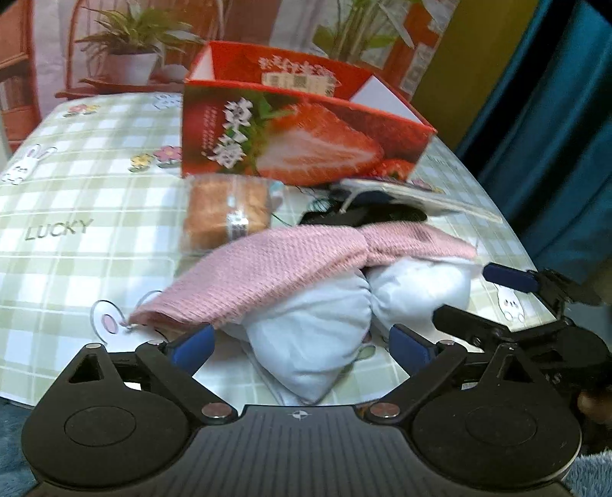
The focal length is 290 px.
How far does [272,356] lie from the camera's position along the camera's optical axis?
18.3 centimetres

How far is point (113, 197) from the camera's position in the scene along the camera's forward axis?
9.95 inches

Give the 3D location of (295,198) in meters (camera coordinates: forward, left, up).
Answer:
(0.337, 0.009, 0.067)

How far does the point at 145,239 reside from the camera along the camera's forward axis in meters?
0.240

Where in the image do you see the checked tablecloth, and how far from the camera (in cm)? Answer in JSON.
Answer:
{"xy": [77, 184], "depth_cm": 24.8}

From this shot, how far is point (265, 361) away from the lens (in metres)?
0.185

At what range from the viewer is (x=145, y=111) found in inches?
15.29

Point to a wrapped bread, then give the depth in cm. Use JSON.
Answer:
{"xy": [226, 214], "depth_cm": 22.6}

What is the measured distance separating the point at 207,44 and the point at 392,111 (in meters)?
0.299

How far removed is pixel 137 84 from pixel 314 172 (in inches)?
21.10

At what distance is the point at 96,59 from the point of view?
0.419 metres

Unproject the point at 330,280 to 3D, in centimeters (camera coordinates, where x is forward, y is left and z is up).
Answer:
(19.9, -1.9, -1.7)

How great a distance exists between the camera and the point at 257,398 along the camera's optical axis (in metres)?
0.189

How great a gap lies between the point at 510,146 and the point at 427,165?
0.300 metres

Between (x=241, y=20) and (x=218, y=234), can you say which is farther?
(x=241, y=20)

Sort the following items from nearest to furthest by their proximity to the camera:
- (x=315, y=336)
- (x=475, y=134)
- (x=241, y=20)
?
(x=315, y=336) → (x=241, y=20) → (x=475, y=134)

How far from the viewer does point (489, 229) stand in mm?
458

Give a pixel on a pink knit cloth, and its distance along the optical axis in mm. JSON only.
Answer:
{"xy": [291, 264], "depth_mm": 189}

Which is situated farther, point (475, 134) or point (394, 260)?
point (475, 134)

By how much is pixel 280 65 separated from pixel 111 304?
1.394ft
